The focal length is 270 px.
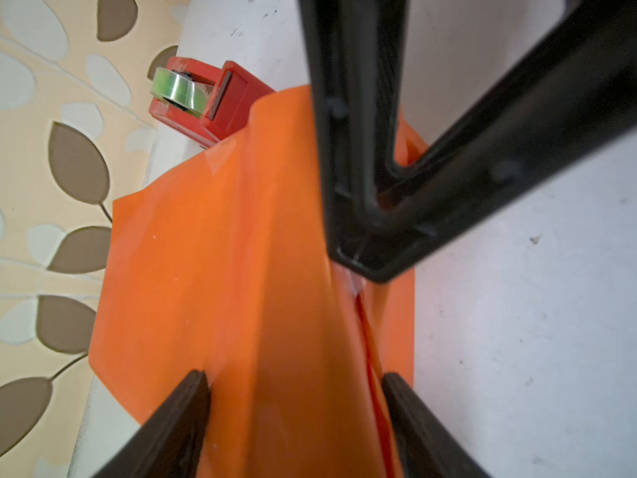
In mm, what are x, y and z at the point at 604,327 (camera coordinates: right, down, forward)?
(98, 29, 100)

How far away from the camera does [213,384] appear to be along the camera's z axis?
0.09 m

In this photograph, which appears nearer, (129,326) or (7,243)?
(129,326)

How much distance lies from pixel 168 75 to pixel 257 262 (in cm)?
21.2

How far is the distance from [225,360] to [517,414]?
111 mm

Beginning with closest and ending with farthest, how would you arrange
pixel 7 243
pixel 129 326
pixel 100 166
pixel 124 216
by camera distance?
pixel 129 326 → pixel 124 216 → pixel 7 243 → pixel 100 166

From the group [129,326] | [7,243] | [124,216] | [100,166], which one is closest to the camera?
[129,326]

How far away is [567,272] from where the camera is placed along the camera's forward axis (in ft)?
0.36

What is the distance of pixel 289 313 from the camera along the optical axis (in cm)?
8.1

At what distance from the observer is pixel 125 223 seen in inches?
7.60

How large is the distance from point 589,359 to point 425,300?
2.18 inches

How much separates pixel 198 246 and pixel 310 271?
0.07 meters

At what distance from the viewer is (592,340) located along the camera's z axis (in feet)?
0.33

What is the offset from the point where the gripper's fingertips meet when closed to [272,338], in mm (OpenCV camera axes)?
(-6, -22, -12)

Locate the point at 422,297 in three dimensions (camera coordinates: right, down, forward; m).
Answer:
(0.050, 0.027, 0.135)

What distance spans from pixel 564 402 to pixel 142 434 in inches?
5.35

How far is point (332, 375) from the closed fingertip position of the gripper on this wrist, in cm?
2.7

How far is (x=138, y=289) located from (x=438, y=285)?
0.17 meters

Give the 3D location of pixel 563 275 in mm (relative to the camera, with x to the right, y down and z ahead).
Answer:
(93, 13, 109)

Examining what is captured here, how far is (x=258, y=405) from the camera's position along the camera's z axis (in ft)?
0.26

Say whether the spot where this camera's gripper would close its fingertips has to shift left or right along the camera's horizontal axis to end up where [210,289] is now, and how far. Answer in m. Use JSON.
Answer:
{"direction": "left", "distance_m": 0.039}

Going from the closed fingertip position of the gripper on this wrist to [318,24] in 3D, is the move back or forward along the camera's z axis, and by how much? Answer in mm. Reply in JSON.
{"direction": "back", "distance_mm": 50}

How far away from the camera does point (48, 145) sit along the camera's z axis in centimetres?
34.8

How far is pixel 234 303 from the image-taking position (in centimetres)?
9.5

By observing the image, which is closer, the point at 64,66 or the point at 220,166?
the point at 220,166

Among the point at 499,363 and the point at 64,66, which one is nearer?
the point at 499,363

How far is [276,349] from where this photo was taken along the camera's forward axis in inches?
3.16
